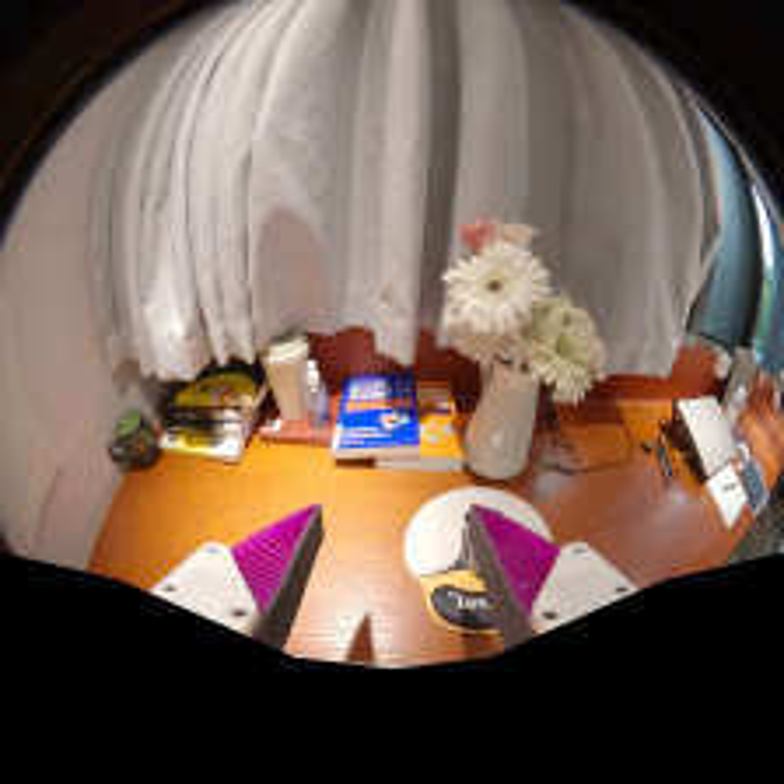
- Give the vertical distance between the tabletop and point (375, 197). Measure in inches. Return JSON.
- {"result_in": 16.4}
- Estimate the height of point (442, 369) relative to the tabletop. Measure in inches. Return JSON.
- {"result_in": 2.7}
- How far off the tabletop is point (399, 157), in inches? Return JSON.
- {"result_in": 18.6}
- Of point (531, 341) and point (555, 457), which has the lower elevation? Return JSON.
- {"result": "point (555, 457)"}
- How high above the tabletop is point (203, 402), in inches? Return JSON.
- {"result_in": 3.3}
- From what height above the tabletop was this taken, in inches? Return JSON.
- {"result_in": 16.4}
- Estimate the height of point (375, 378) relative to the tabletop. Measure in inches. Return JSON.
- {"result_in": 2.2}
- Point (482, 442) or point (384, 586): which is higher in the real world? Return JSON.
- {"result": "point (482, 442)"}
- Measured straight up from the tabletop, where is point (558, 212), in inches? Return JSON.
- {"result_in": 16.9}
